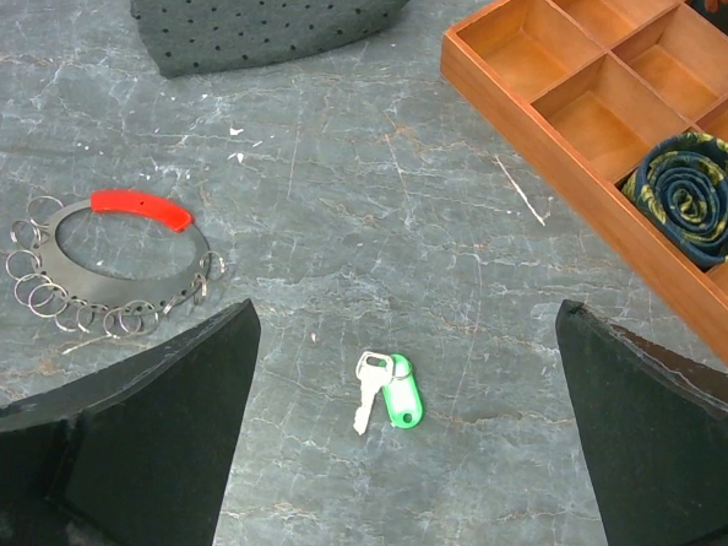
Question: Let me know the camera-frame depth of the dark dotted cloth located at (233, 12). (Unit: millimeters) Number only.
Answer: 446

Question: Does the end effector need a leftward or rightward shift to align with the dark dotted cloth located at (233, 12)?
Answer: left

